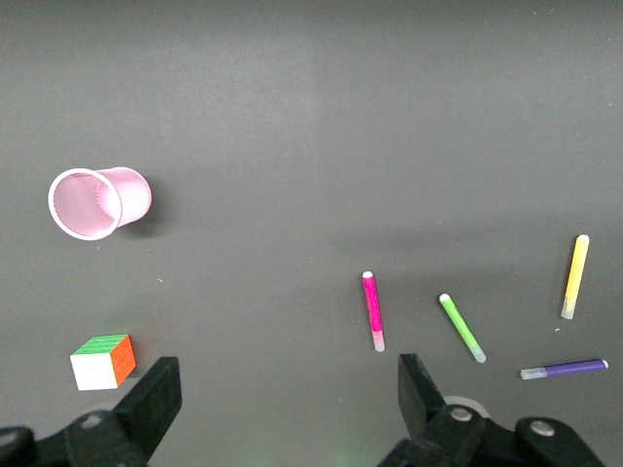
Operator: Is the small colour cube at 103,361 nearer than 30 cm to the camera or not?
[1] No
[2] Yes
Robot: 1
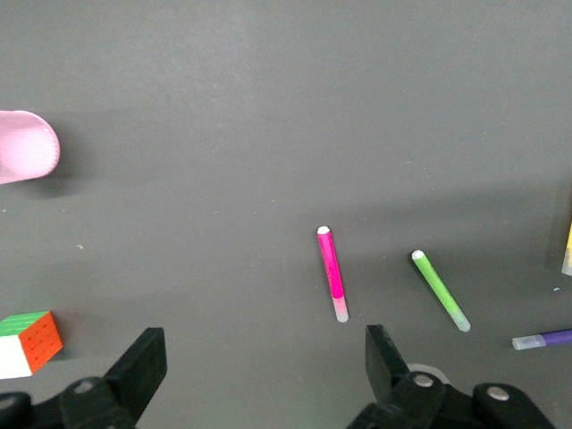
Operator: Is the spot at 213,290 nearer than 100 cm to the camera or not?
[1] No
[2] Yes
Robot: 2
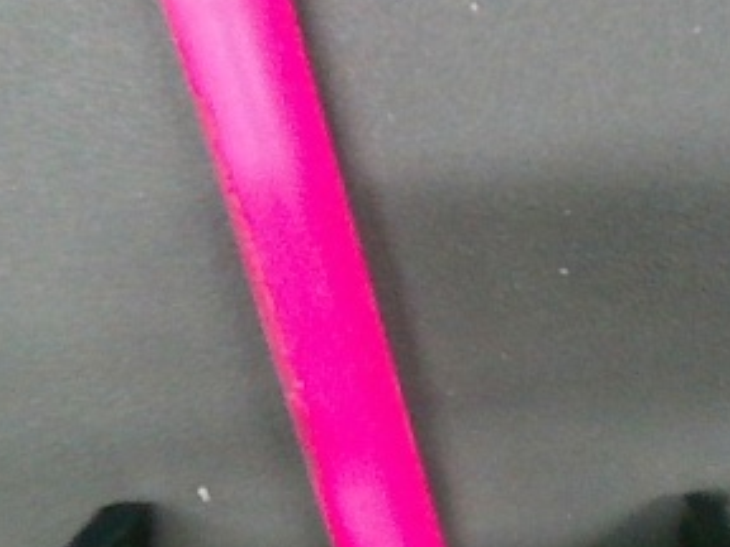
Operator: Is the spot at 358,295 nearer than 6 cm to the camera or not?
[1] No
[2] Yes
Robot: 1
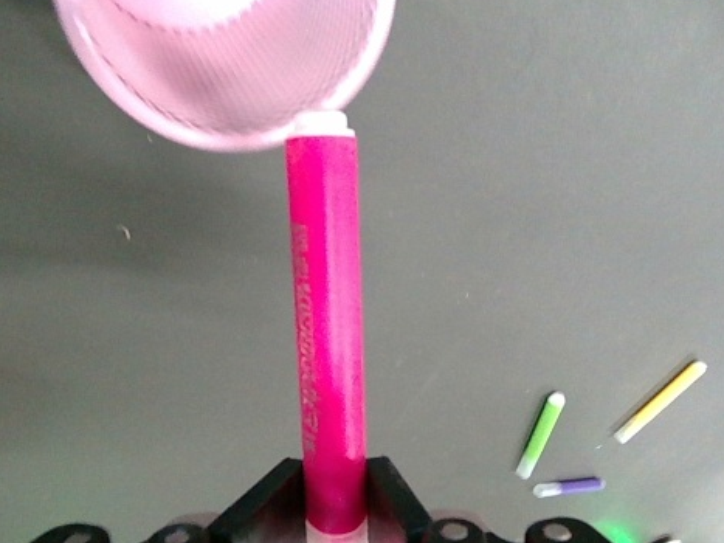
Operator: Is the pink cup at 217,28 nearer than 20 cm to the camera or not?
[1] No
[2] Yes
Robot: 1
